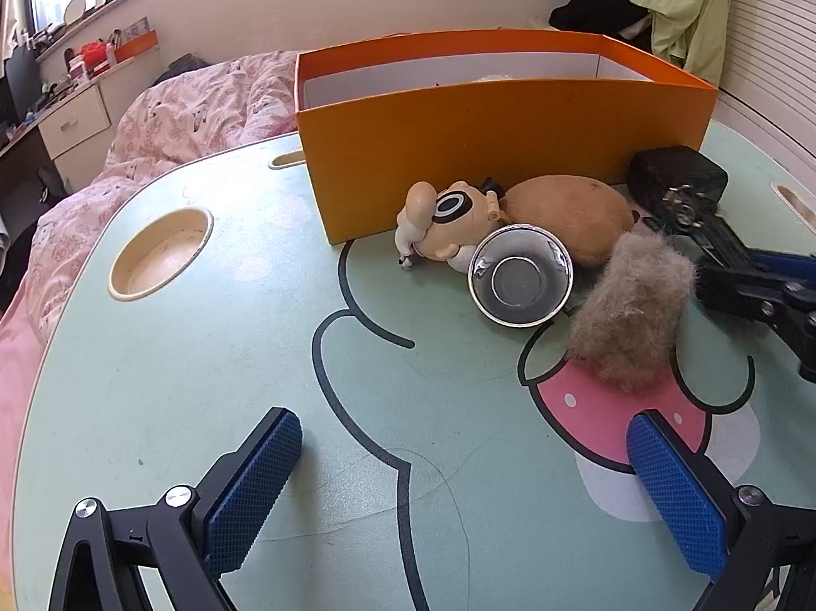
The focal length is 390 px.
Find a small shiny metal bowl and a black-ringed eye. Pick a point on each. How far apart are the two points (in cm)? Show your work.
Small shiny metal bowl: pixel (522, 269), depth ~ 13.6 cm
Black-ringed eye: pixel (456, 203), depth ~ 13.6 cm
Offset across the image ~ 3.3 cm
Depth offset = 13.6 - 13.6 = 0.0 cm
Straight-line distance = sqrt(offset across the image**2 + depth offset**2) = sqrt(3.3**2 + 0.0**2) = 3.3 cm
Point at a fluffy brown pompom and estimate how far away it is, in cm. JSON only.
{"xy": [623, 331], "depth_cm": 11.3}
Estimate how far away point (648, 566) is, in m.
0.082
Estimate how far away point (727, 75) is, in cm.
74.7
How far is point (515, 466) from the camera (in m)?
0.106
